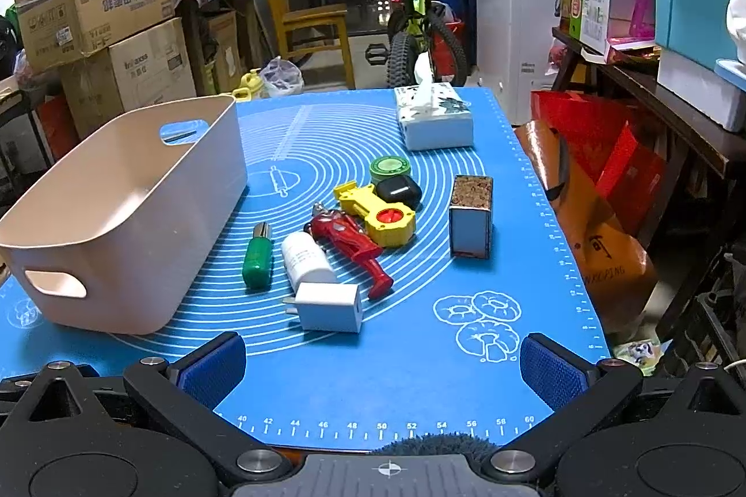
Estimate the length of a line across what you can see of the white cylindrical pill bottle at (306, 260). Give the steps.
Actual size ~ 3.5 cm
Endpoints: (285, 269), (324, 253)
Apparent size = sqrt((324 - 285)**2 + (269 - 253)**2) = 42 px
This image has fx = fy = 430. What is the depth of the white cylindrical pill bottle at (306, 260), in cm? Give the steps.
Depth = focal length * actual size / apparent size = 430 * 3.5 / 42 = 35.8 cm
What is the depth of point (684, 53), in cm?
62.2
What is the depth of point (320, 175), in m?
0.524
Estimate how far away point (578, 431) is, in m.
0.064
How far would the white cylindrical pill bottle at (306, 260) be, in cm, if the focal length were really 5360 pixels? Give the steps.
Depth = focal length * actual size / apparent size = 5360 * 3.5 / 42 = 446.7 cm
